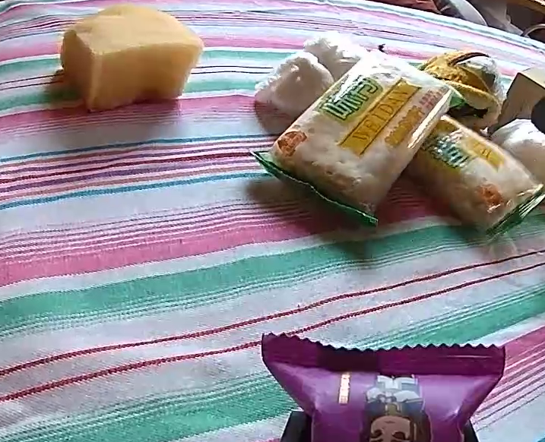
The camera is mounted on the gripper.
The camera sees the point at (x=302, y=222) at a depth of 18.9 cm.
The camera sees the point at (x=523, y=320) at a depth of 17.0 cm.
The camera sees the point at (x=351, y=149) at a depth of 19.5 cm.
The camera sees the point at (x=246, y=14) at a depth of 36.0 cm.
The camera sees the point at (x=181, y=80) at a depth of 23.1 cm.
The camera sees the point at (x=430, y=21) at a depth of 47.9 cm.
